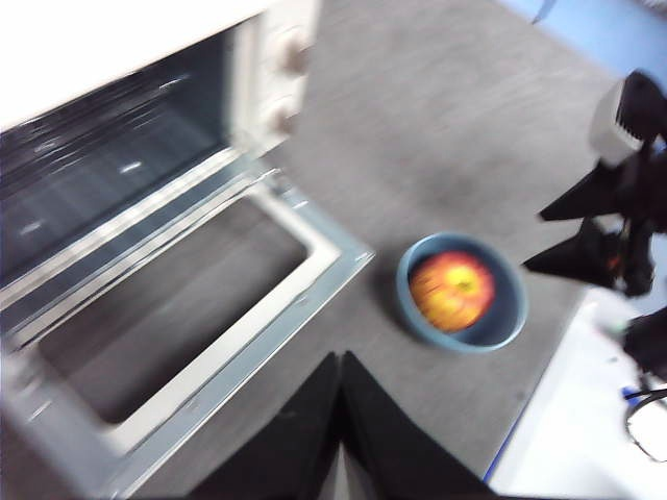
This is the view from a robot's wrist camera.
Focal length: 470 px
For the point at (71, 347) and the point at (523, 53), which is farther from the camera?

the point at (523, 53)

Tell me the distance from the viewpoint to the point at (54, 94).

9.9 inches

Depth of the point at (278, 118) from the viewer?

17.8 inches

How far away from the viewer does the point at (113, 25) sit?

11.2 inches

